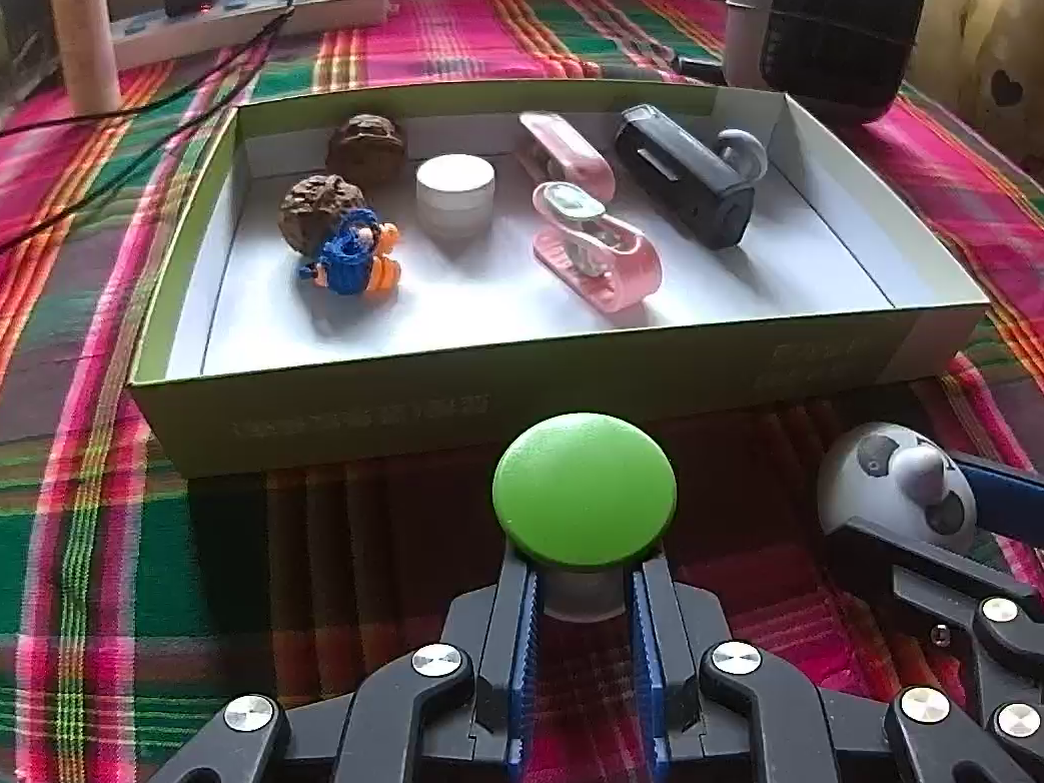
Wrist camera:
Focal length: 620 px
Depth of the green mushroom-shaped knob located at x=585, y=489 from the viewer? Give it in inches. 4.4 in
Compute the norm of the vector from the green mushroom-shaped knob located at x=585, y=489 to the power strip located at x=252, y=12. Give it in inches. 16.4 in
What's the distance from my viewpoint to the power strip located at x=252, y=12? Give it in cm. 32.6 cm
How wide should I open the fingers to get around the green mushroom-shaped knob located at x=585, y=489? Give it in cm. 3.1 cm
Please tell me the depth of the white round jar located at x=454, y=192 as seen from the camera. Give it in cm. 19.3 cm
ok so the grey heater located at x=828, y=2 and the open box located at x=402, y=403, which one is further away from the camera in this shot the grey heater
